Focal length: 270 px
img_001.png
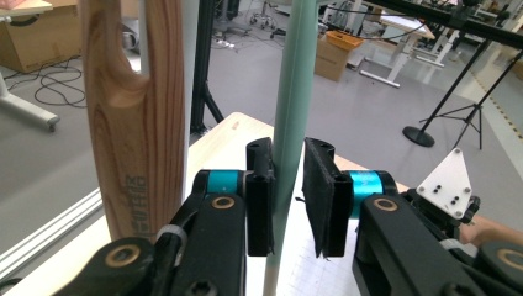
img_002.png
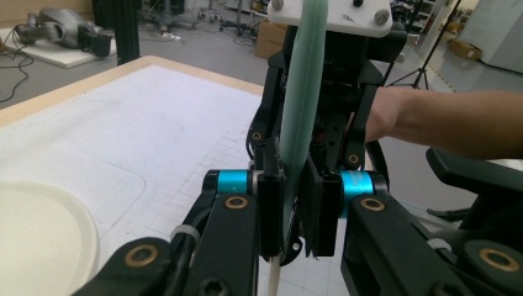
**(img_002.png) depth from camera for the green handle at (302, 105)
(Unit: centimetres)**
8 cm

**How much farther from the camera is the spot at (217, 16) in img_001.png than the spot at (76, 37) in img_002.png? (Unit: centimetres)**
150 cm

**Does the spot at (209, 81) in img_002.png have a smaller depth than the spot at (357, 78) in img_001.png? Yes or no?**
Yes

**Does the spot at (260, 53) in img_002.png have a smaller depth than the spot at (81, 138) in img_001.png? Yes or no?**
No

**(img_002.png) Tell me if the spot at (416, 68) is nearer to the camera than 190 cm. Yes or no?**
No

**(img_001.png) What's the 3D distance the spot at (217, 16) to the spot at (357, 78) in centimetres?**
199 cm

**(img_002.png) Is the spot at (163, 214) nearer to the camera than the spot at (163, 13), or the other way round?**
The spot at (163, 214)

